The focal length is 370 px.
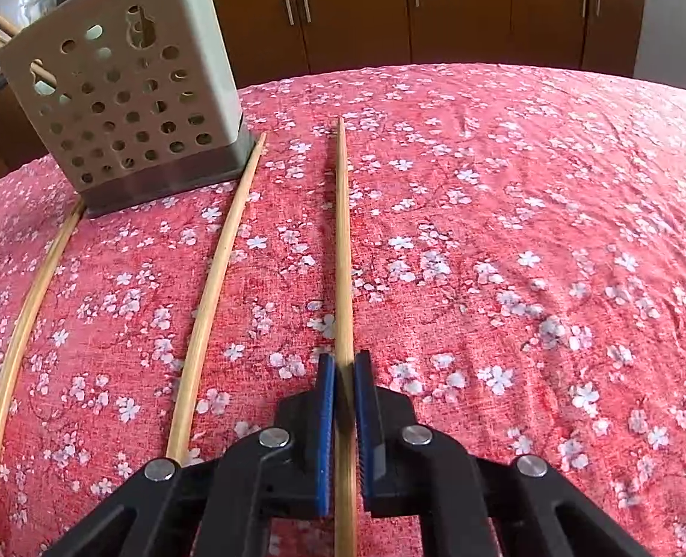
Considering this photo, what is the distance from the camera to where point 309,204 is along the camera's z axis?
7.68 inches

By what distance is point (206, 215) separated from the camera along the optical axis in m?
0.203

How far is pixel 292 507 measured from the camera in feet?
0.205

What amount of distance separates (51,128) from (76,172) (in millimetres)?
39

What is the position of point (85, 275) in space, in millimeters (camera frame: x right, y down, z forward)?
(-155, -1, 186)

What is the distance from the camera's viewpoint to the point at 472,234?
0.551 ft

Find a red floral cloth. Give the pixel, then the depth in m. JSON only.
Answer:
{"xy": [587, 272], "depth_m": 0.145}

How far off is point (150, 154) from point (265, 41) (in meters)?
1.186

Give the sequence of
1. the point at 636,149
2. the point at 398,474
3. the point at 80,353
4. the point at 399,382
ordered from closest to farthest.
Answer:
the point at 398,474 → the point at 399,382 → the point at 80,353 → the point at 636,149

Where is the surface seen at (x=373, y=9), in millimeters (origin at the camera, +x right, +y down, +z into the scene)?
(105, -936, 1046)

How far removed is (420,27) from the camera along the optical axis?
111.0 cm

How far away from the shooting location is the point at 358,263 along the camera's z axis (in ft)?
0.544

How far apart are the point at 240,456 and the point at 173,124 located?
7.61 inches

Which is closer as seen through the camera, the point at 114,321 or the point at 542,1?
the point at 114,321

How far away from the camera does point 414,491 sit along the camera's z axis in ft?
0.208

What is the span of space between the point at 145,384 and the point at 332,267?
98 millimetres

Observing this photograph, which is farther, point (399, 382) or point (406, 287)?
point (406, 287)

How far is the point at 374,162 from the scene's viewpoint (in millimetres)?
214
